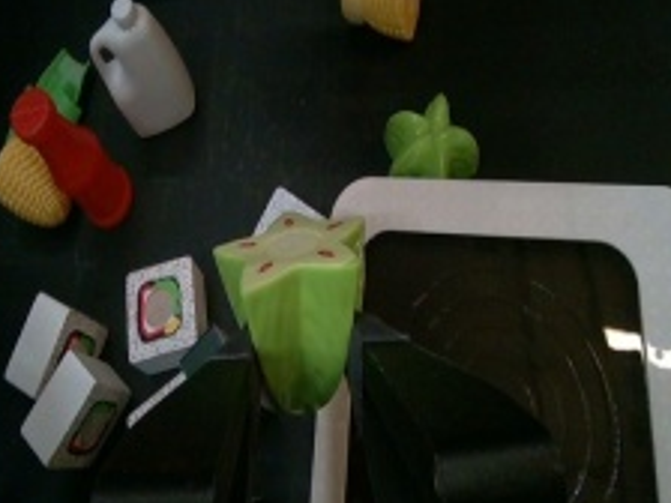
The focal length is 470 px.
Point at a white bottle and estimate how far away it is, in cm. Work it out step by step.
Position in the image: (136, 61)
Endpoints: (105, 84), (173, 46)
Size in the image = sqrt((173 - 105)^2 + (84 - 46)^2) = 78 px
Actual size: about 3.7 cm
Distance = focal length * actual size / size in the image = 470 * 3.7 / 78 = 22.3 cm
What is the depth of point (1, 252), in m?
0.274
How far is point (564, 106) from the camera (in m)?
0.224
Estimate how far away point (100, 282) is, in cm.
25.5
